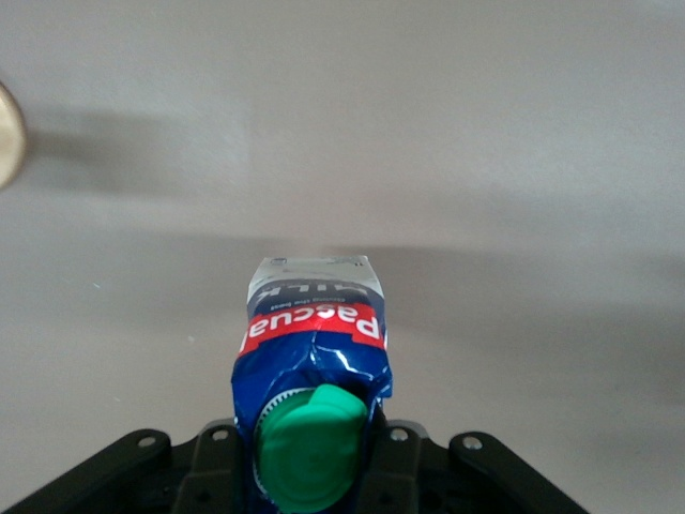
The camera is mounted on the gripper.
What's the z-distance of the spot at (228, 96) from the camera?
Answer: I'd say 15.0 inches.
is the spot at (317, 151) closer than 6.8 inches to the camera
True or false?
Answer: false
Range to the spot at (255, 468)?
Answer: Close to 4.8 inches.
Depth estimate for the spot at (145, 326), please.
Answer: 16.8 inches, roughly.
What's the depth of the spot at (582, 322) in this frame?
Answer: I'd estimate 17.3 inches.
please estimate depth for the spot at (526, 131)
Answer: Roughly 15.5 inches from the viewpoint.
From the viewpoint of this shot, is the spot at (117, 198) under 40 inches away? True or false?
Answer: true
